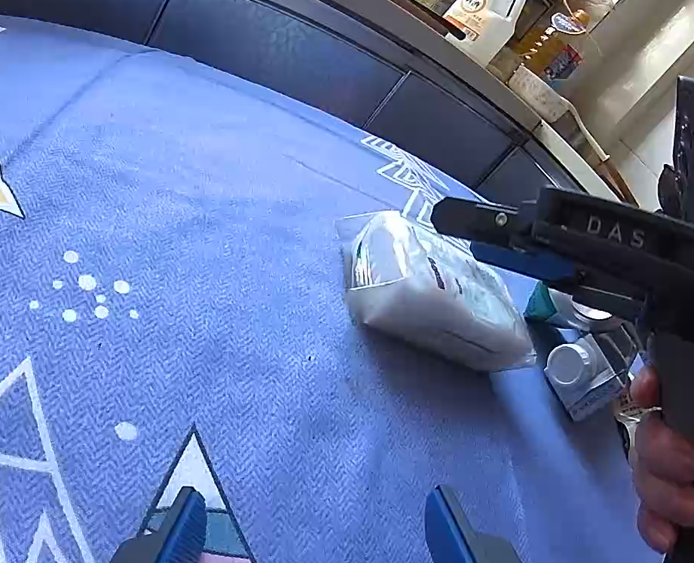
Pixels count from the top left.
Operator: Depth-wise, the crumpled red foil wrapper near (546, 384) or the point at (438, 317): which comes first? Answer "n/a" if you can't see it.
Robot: n/a
Operator: How far back from the lens is the white cap near (577, 372), in centimetres? Answer "n/a" if you can't see it.
Robot: The image puts the white cap near (577, 372) at a depth of 26.4 cm.
